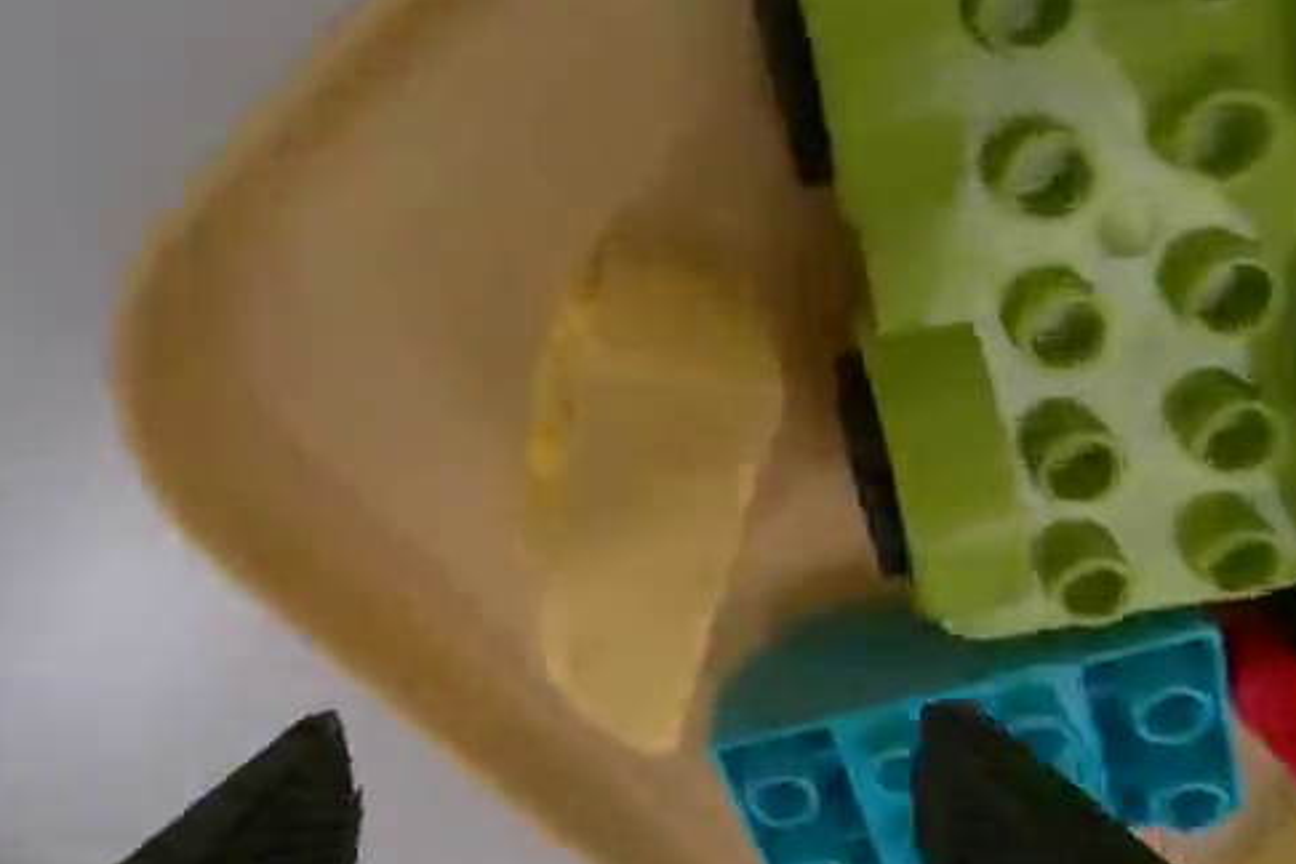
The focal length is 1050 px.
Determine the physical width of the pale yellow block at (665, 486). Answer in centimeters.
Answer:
2.6 centimeters
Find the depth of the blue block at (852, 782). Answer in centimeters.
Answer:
13.9 centimeters
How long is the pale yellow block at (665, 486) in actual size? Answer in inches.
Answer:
2.0 inches
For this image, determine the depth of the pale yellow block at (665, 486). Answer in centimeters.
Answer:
10.7 centimeters
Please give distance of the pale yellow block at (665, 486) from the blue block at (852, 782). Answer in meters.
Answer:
0.059 meters
